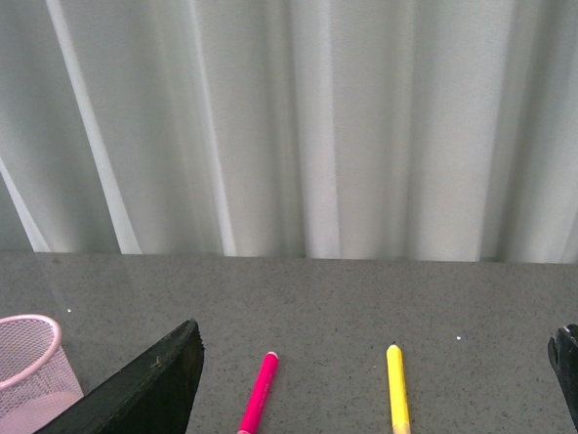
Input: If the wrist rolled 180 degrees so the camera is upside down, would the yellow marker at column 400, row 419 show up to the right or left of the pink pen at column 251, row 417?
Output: left
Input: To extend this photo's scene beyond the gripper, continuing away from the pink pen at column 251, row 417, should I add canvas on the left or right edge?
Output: right
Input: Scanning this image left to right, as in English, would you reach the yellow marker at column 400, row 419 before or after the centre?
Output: after
